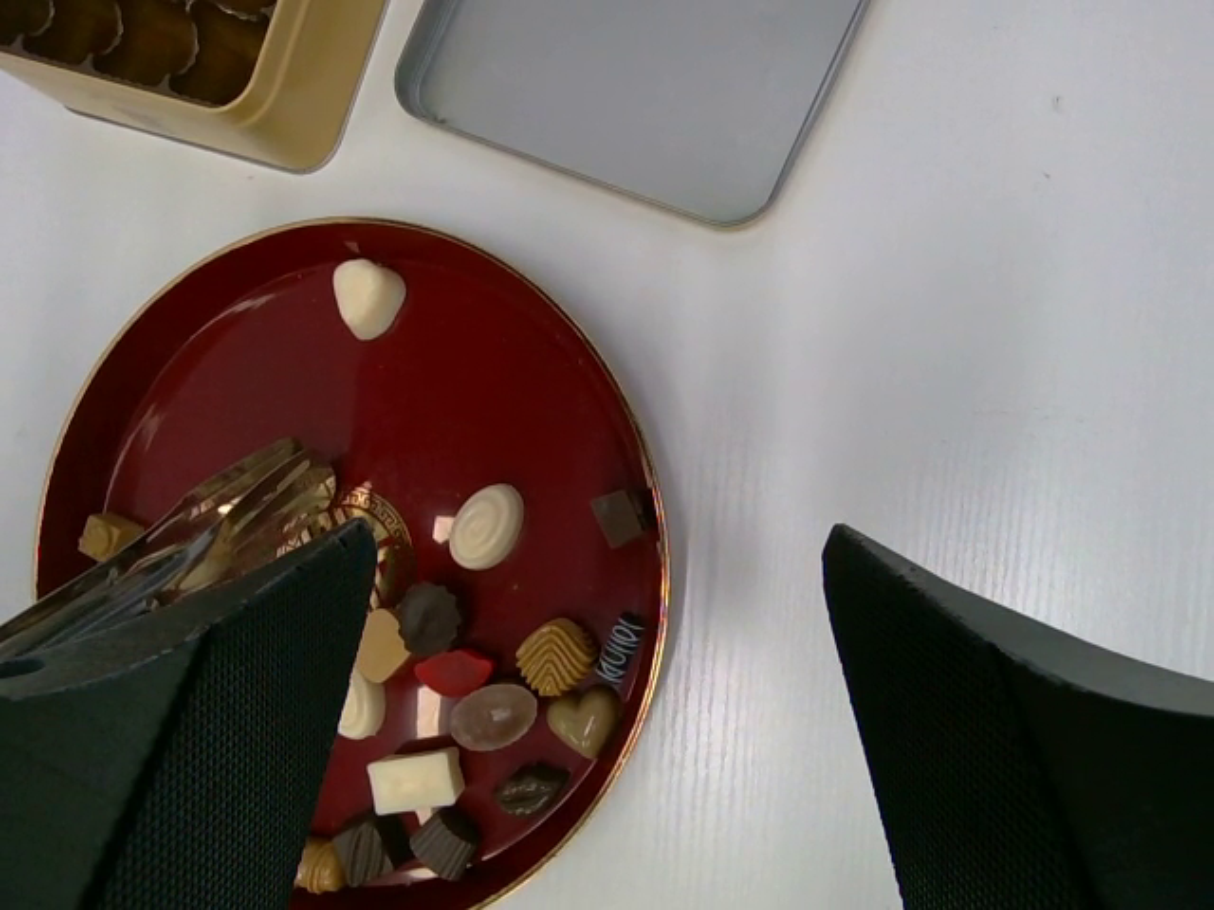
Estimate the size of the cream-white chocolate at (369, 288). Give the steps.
True size ~ 3.3 cm
Endpoints: (361, 261), (383, 333)
Size in the image = sqrt((383 - 361)**2 + (333 - 261)**2) = 75 px
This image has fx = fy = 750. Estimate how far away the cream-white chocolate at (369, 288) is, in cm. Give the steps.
Depth = focal length * true size / size in the image = 750 * 3.3 / 75 = 33.0 cm
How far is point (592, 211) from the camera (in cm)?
32.1
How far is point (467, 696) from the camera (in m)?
0.296
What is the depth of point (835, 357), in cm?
29.3
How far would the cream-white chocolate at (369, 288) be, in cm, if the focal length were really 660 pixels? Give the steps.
Depth = focal length * true size / size in the image = 660 * 3.3 / 75 = 29.0 cm
